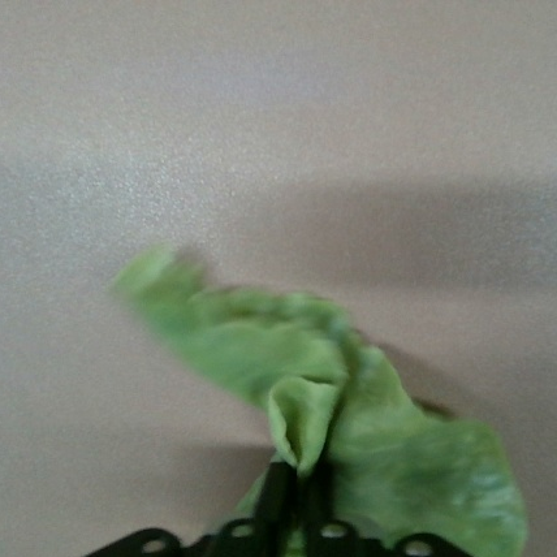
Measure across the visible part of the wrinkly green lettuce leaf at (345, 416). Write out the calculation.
True size ≈ 14.7 cm
Edges: (143, 254), (519, 556)
Size in pixels = √((519 − 143)² + (556 − 254)²) = 482 px
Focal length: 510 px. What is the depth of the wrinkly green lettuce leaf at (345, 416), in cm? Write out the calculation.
Depth = focal length × true size / size in pixels = 510 × 14.7 / 482 = 15.6 cm
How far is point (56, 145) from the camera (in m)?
0.144
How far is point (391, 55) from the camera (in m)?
0.137
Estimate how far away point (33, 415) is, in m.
0.161
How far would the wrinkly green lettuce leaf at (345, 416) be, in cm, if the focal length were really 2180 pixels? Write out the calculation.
Depth = focal length × true size / size in pixels = 2180 × 14.7 / 482 = 66.5 cm
